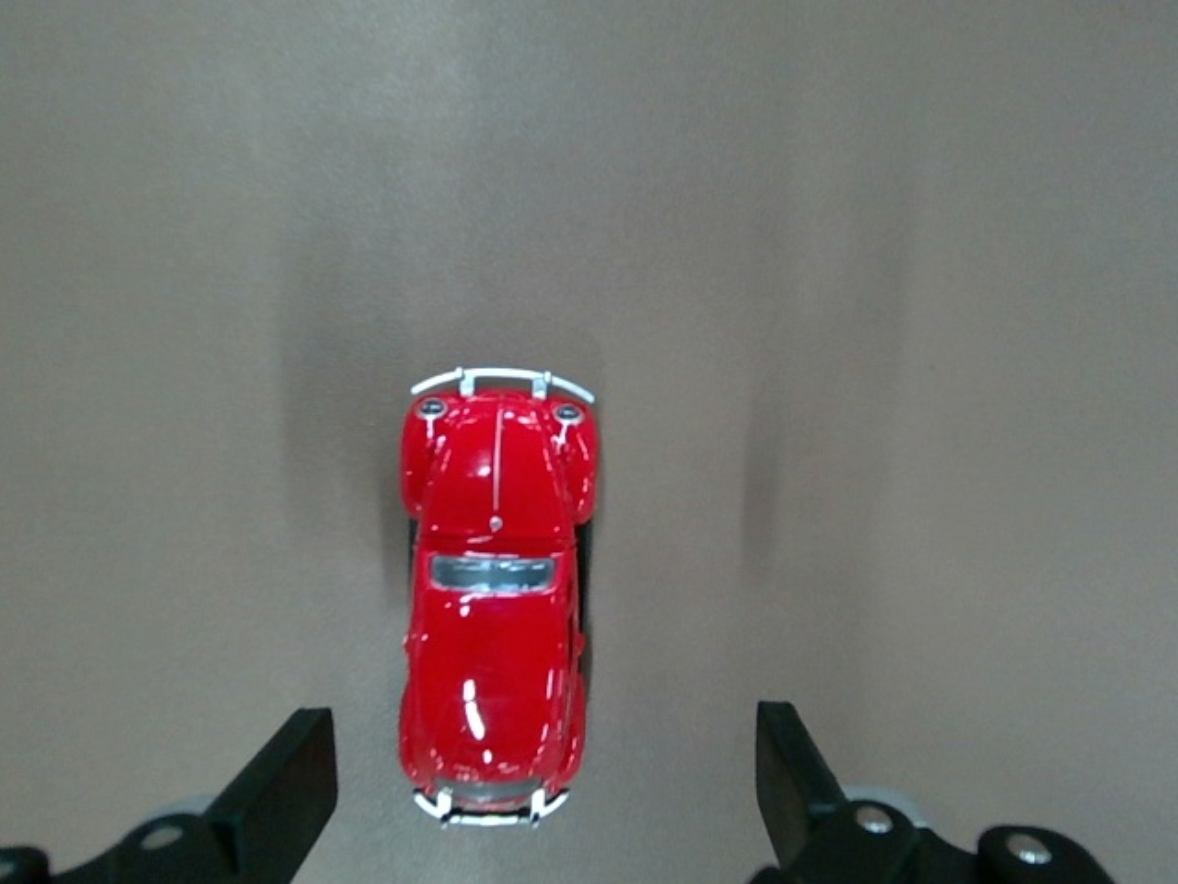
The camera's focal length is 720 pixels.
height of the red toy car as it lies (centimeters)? ~3.2 cm.
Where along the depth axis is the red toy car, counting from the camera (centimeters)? ~15.7 cm.
